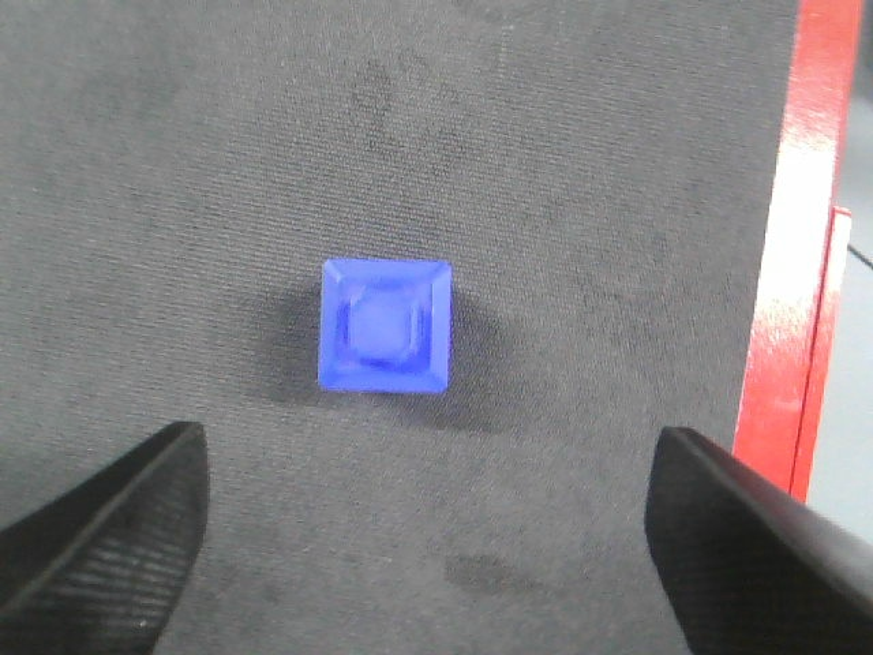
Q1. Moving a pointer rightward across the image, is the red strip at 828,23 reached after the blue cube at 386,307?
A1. Yes.

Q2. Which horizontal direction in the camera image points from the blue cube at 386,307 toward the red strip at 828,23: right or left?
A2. Right.

